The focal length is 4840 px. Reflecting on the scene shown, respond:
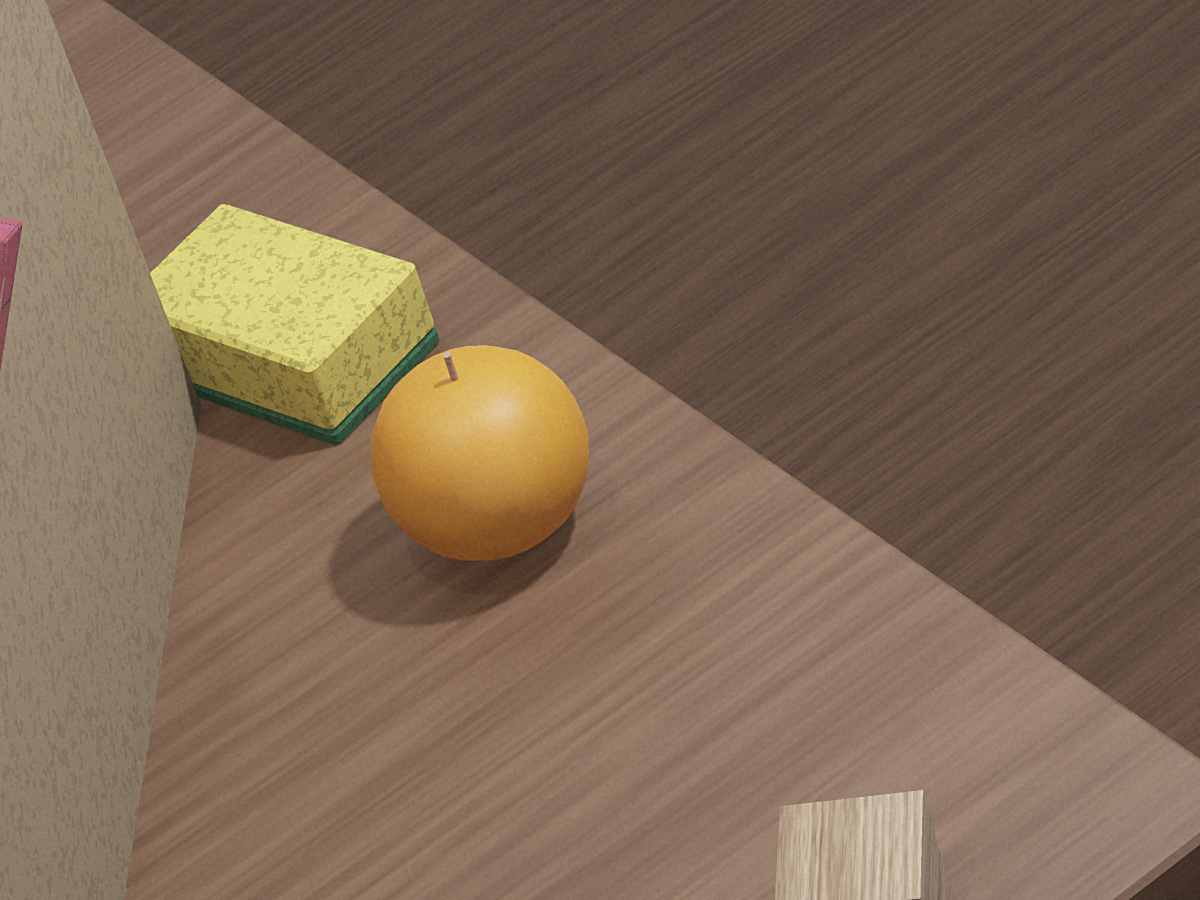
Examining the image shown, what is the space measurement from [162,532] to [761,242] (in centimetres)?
141.0

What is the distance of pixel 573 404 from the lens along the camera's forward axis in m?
1.54

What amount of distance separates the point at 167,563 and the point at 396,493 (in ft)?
0.32

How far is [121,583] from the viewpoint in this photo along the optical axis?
1.53m

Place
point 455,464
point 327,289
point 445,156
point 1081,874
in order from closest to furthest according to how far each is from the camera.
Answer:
point 1081,874 → point 455,464 → point 327,289 → point 445,156

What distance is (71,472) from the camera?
149.1 cm

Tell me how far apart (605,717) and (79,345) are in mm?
203

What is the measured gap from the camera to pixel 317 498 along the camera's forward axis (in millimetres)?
1599

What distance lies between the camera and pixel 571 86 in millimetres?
3124

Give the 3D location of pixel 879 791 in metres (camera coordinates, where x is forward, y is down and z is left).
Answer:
(1.439, 0.101, -0.083)

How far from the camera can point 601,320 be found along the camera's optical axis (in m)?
2.94

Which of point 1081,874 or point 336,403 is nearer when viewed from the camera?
point 1081,874

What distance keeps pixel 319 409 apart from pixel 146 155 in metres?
0.20

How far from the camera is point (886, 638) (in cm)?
148.7

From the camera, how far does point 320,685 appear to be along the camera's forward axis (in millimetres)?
1531

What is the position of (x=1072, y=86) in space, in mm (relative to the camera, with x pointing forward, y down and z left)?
(3003, -225, -293)

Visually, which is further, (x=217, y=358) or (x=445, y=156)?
(x=445, y=156)

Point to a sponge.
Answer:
[292, 321]
